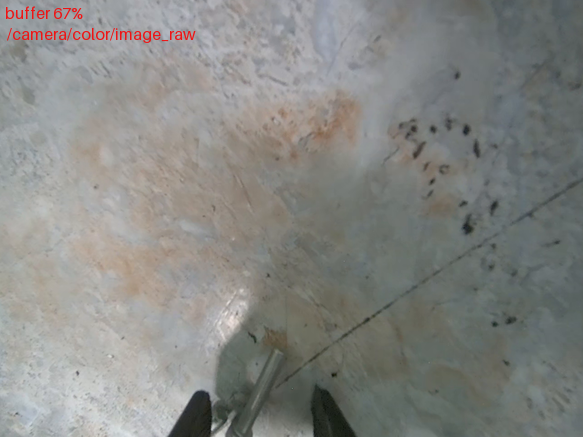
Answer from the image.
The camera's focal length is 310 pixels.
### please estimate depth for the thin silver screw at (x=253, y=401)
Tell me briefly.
Roughly 3.9 in.

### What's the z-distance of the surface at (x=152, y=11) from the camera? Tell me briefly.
It's roughly 3.4 in from the lens.

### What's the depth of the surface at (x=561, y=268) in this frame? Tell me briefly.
Looks like 3.4 in.

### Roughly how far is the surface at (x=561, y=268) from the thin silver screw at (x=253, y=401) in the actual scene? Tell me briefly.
It's about 3.6 in.

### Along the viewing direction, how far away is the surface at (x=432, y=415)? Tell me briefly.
It's 3.7 in away.

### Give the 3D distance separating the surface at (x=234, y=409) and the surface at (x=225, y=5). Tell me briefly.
Best guess: 4.5 in.

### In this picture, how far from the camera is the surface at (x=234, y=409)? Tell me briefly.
About 3.9 in.

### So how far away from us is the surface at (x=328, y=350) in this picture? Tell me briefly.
Maybe 3.7 in.

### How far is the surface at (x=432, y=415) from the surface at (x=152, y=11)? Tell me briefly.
About 5.4 in.

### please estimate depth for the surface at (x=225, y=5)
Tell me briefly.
Its depth is about 3.3 in.

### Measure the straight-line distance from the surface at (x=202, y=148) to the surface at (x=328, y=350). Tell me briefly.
~2.7 in

